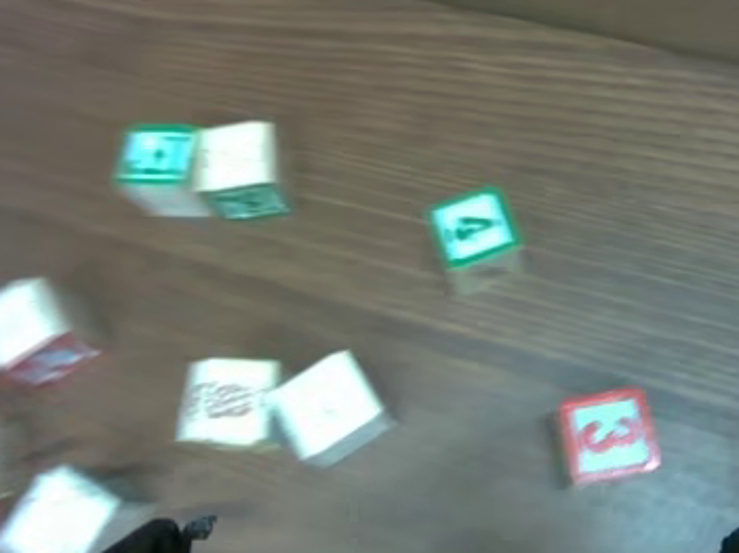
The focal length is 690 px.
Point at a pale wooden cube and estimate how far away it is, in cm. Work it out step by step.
Position in the image: (331, 411)
Opposite edges: (287, 436), (370, 386)
Size in pixels = sqrt((370 - 287)^2 + (436 - 386)^2) = 97 px
Actual size ≈ 3.5 cm
Distance = focal length * actual size / size in pixels = 690 * 3.5 / 97 = 24.9 cm
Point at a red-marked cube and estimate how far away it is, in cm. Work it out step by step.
Position in the image: (611, 448)
Opposite edges: (562, 444), (653, 426)
Size in pixels = sqrt((653 - 562)^2 + (444 - 426)^2) = 93 px
Actual size ≈ 3.2 cm
Distance = focal length * actual size / size in pixels = 690 * 3.2 / 93 = 23.7 cm
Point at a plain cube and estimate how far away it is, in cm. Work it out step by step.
Position in the image: (228, 415)
Opposite edges: (223, 443), (233, 360)
Size in pixels = sqrt((233 - 223)^2 + (443 - 360)^2) = 84 px
Actual size ≈ 3.1 cm
Distance = focal length * actual size / size in pixels = 690 * 3.1 / 84 = 25.5 cm
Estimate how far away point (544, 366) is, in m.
0.279
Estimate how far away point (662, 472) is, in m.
0.260
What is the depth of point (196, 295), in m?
0.305
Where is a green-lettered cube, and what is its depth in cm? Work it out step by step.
Position in the image: (474, 230)
Opposite edges: (464, 197), (492, 281)
Size in pixels = sqrt((492 - 464)^2 + (281 - 197)^2) = 89 px
Actual size ≈ 3.5 cm
Distance = focal length * actual size / size in pixels = 690 * 3.5 / 89 = 27.1 cm
